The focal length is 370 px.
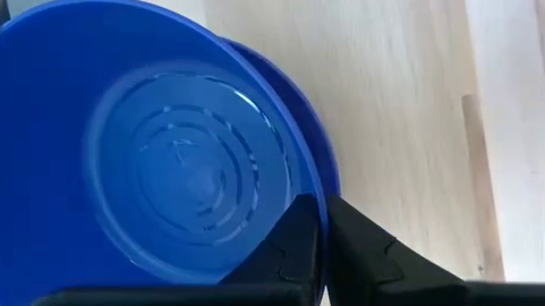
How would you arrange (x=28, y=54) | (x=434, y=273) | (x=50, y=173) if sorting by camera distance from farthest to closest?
1. (x=50, y=173)
2. (x=28, y=54)
3. (x=434, y=273)

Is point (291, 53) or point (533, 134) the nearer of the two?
point (533, 134)

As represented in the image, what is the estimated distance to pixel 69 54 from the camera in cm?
12.9

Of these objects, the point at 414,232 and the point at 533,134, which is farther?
the point at 414,232

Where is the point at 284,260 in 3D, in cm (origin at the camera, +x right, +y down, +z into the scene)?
(0.2, 1.9, 6.6)

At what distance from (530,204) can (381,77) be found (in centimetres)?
15.0

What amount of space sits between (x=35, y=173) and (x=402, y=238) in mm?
269

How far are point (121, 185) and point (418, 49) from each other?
24.1 cm

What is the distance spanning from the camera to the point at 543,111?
258mm

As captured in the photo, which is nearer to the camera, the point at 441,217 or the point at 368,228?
the point at 368,228

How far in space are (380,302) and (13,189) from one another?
14.3 centimetres

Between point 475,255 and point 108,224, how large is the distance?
0.893 ft

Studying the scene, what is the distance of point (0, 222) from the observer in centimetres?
13.9

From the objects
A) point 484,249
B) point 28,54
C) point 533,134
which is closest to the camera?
point 28,54

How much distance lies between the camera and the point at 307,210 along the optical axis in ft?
0.30

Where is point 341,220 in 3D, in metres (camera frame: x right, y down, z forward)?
(0.016, 0.016, 0.086)

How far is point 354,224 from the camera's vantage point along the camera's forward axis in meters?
0.08

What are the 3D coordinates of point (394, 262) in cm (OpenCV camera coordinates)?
(2.2, 2.0, 6.5)

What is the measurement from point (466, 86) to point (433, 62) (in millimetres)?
31

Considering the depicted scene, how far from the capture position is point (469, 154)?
0.28m

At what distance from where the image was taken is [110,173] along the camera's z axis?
6.13 inches

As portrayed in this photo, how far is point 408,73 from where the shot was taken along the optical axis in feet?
0.95

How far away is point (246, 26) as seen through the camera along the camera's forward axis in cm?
33.9
